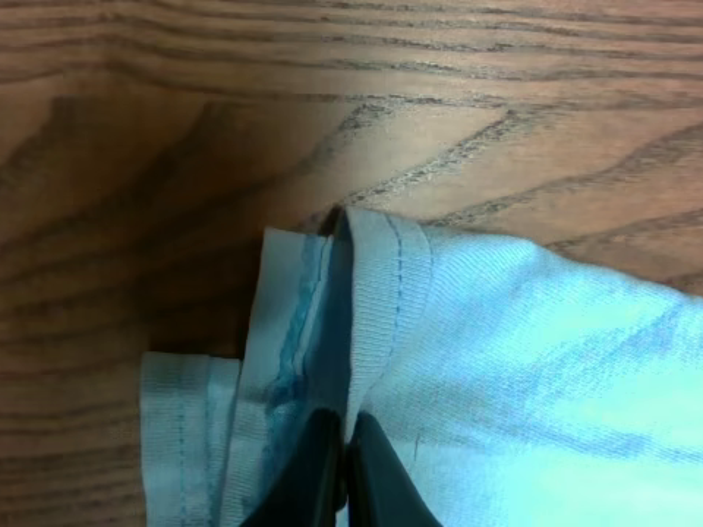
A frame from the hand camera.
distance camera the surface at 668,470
12.2 cm

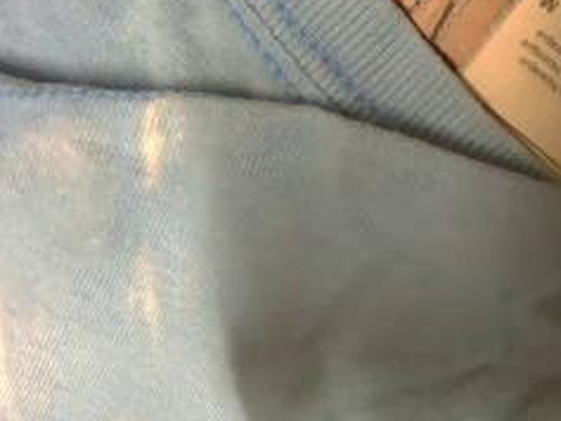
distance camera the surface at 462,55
11.2 cm

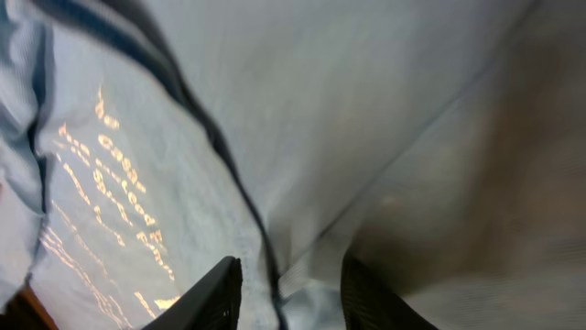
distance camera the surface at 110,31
11.5 cm

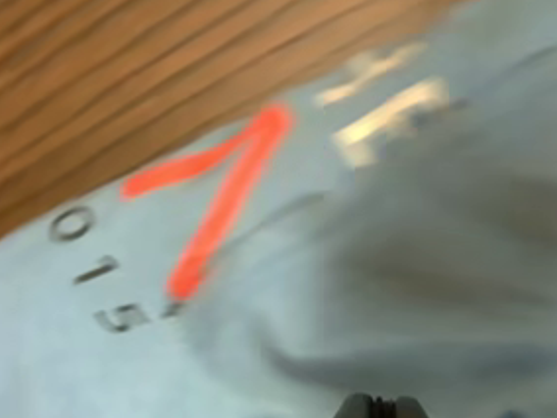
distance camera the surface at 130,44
22.8 cm

